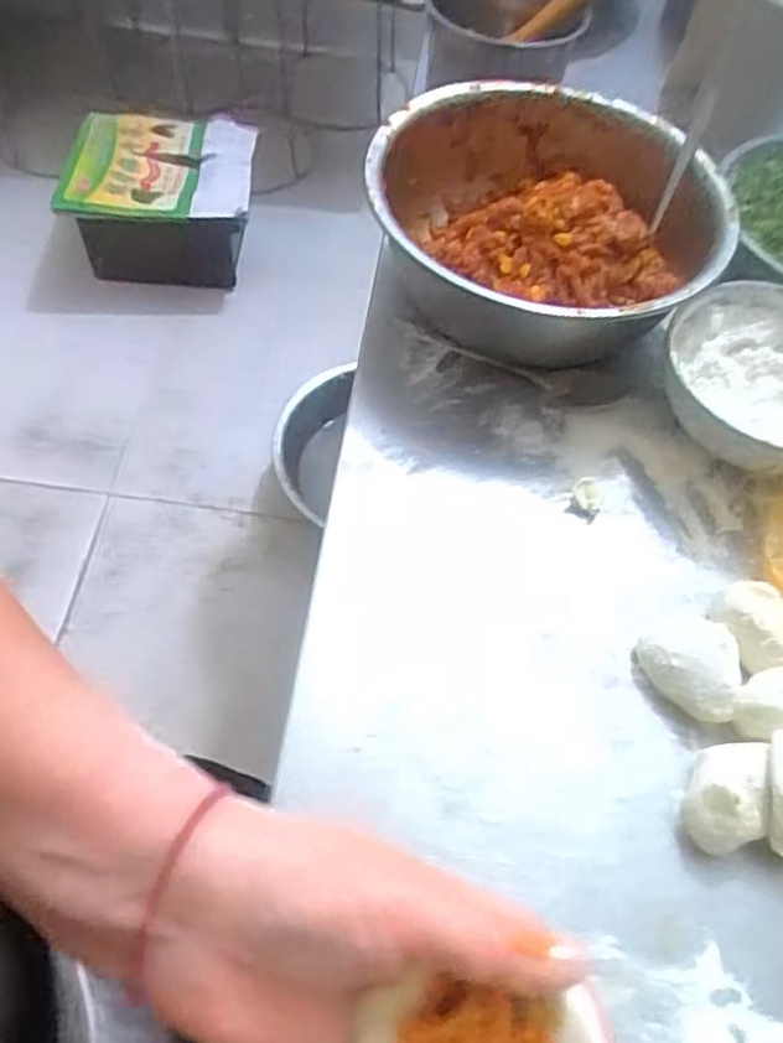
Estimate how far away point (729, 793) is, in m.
0.400
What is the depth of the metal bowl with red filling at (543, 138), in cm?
59.3
